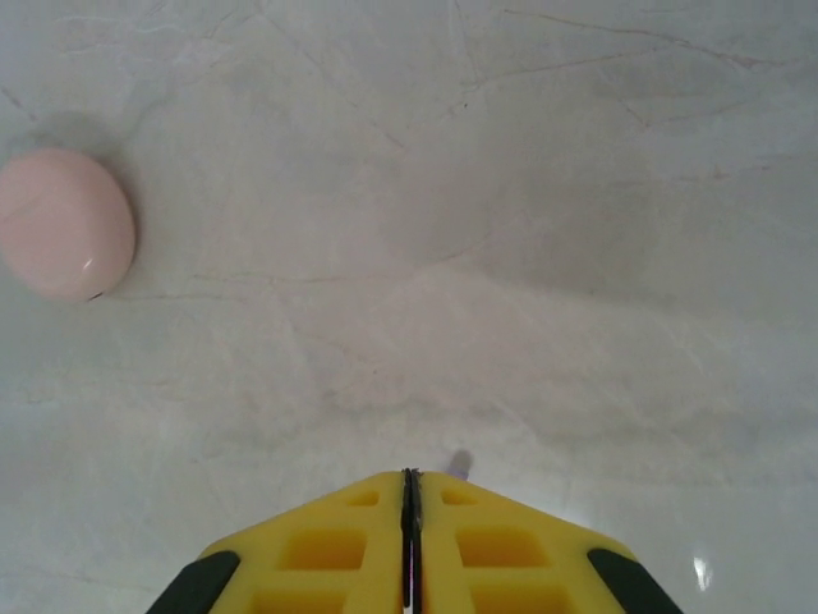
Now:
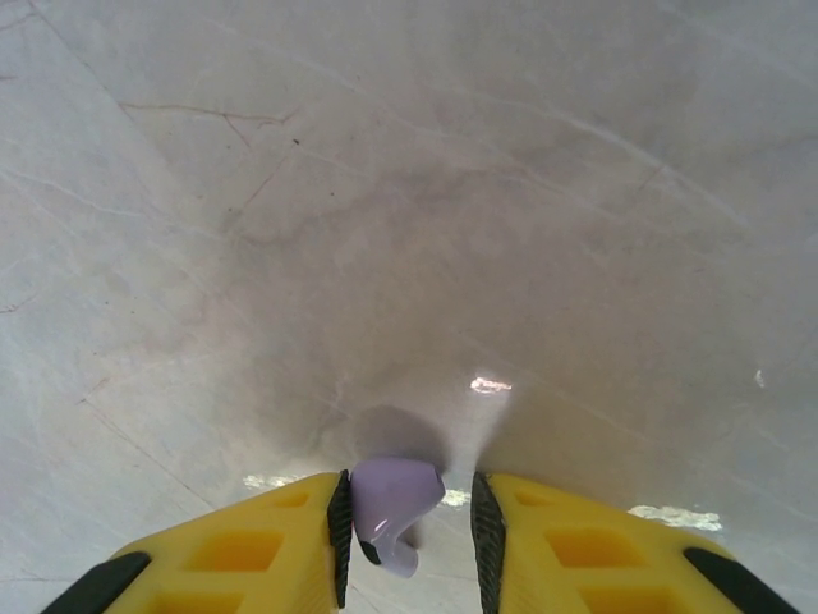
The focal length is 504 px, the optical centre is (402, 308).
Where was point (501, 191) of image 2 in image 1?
[463, 422]
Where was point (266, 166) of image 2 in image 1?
[357, 378]
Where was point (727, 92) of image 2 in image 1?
[559, 412]
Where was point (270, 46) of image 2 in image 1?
[376, 333]
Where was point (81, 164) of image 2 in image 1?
[262, 346]
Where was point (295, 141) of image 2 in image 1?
[375, 372]
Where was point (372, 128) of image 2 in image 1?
[412, 379]
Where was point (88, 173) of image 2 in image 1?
[264, 351]
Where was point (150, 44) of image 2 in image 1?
[321, 313]
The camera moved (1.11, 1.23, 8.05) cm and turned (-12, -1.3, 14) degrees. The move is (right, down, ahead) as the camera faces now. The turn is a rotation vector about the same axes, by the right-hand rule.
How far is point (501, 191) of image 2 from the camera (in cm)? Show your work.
Same point in image 1: (463, 422)
Lens distortion: small
Without the rotation = (463, 422) rotated by (12, 1.3, -14) degrees = (486, 297)
Shift in y = 297 − 191 = 106 px
Pixels from centre = 297 − 308 = -11 px
Depth = (focal length × move down − pixels from centre × move ahead) / shift = (504 × 1.23 − (-11) × 8.05) / 106 = (619.92 − (-88.55)) / 106 = 708.47 / 106 = 6.7 cm
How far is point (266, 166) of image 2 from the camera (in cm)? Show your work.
Same point in image 1: (357, 378)
Lens distortion: small
Without the rotation = (357, 378) rotated by (12, 1.3, -14) degrees = (374, 280)
Shift in y = 280 − 166 = 114 px
Pixels from centre = 280 − 308 = -28 px
Depth = (focal length × move down − pixels from centre × move ahead) / shift = (504 × 1.23 − (-28) × 8.05) / 114 = (619.92 − (-225.4)) / 114 = 845.32 / 114 = 7.4 cm
